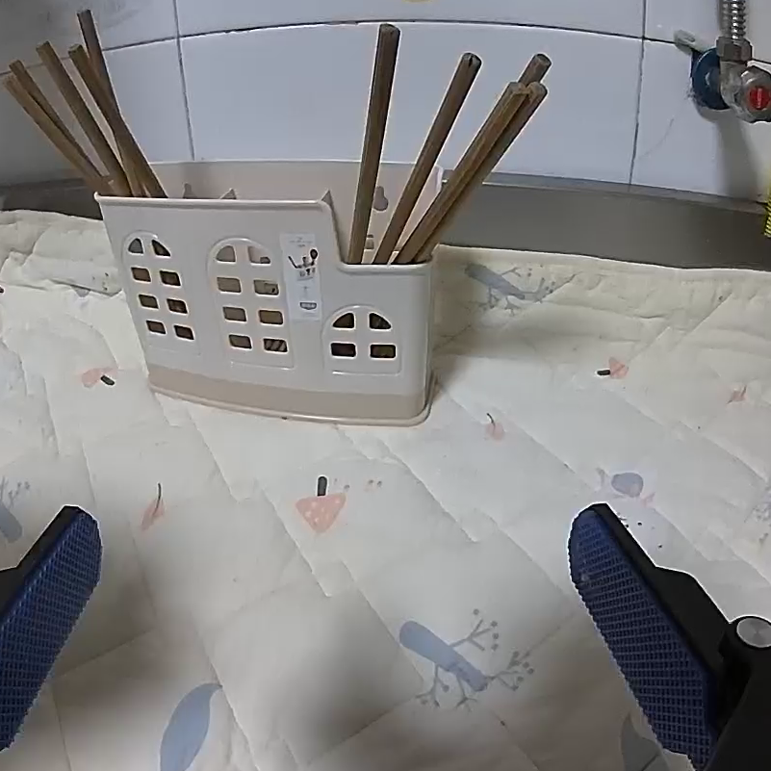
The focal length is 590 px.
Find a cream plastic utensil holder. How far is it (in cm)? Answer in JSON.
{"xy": [248, 311], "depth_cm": 33.3}
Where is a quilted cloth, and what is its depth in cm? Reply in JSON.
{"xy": [334, 702], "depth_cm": 21.4}
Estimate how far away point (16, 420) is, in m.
0.38
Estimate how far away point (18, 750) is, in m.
0.19
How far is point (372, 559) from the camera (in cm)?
27.6
